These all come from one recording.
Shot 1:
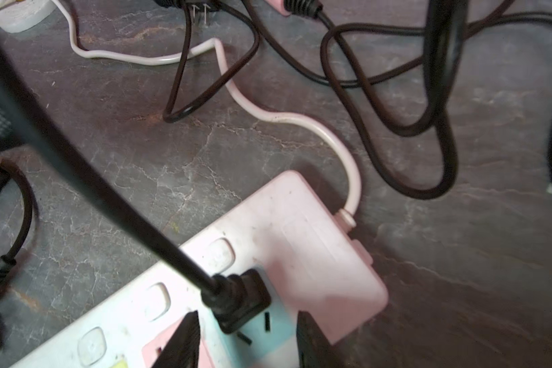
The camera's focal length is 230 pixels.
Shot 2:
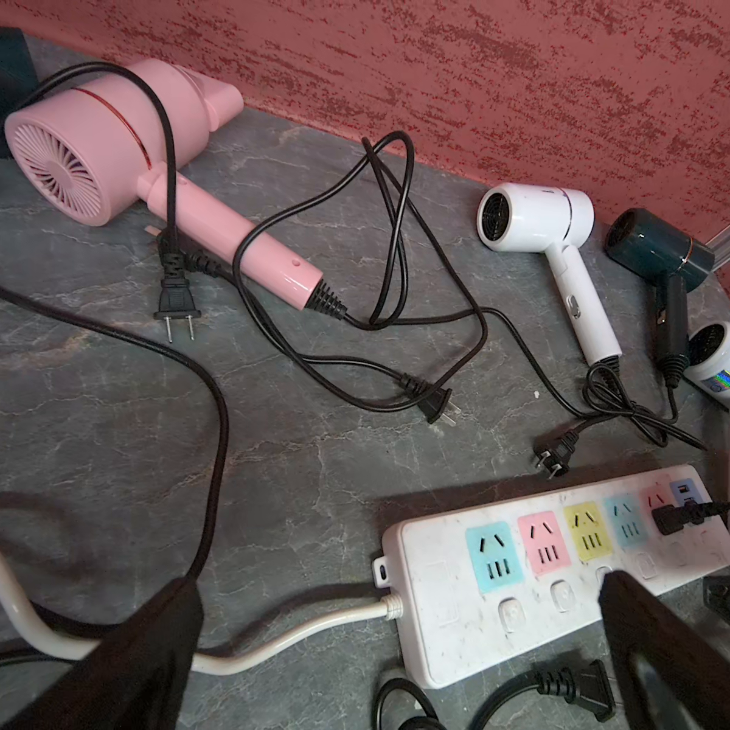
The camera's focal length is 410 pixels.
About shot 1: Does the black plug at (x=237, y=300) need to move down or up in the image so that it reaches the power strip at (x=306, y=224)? up
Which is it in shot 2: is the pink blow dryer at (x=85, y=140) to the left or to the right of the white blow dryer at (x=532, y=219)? left
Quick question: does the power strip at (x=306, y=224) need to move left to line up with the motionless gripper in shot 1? yes
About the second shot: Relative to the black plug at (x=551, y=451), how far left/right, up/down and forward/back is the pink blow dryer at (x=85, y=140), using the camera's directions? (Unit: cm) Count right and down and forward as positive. [-31.0, -19.1, -8.9]
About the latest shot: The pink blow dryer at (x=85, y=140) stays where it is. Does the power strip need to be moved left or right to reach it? left
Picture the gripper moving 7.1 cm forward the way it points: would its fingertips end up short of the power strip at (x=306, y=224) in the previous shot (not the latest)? no
